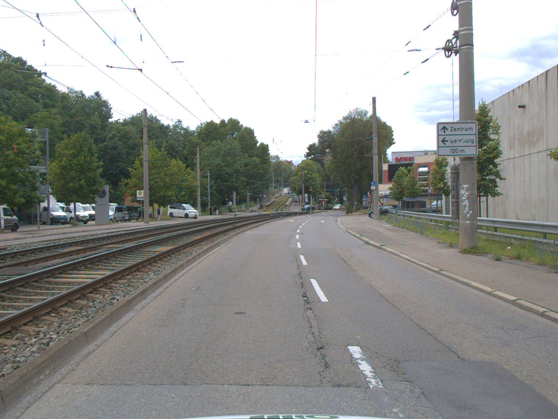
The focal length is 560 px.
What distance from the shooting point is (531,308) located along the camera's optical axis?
8801 mm

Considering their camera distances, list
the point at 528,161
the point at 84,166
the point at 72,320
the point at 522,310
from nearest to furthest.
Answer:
the point at 72,320, the point at 522,310, the point at 528,161, the point at 84,166

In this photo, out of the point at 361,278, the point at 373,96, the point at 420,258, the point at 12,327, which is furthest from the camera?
the point at 373,96

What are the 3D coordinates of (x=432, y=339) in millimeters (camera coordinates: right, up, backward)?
(1855, -1495, -6873)

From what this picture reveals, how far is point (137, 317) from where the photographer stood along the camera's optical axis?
25.2 feet

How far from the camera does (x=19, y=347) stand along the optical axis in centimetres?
603

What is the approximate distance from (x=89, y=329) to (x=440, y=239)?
61.4ft

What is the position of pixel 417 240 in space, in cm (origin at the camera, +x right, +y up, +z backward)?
(555, -120, -2275)

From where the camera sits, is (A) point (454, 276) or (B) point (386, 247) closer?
(A) point (454, 276)

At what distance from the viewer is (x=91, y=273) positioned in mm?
12737

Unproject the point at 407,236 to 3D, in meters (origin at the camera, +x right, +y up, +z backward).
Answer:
(5.76, -1.17, -25.48)

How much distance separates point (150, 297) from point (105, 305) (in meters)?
1.07

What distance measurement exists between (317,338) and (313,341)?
0.19m

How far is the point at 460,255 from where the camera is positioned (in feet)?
53.9

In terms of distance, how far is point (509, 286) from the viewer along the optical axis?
34.9 feet

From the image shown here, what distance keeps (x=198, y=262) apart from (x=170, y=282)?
3961 mm

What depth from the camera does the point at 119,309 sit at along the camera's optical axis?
295 inches

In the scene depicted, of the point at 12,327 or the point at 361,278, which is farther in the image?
the point at 361,278

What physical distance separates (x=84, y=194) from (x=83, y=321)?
4716 centimetres

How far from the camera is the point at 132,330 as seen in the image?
23.0 ft

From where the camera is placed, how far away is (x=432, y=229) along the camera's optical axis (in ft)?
91.6

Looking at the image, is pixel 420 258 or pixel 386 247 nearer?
pixel 420 258

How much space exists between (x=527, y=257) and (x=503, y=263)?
3.06 feet
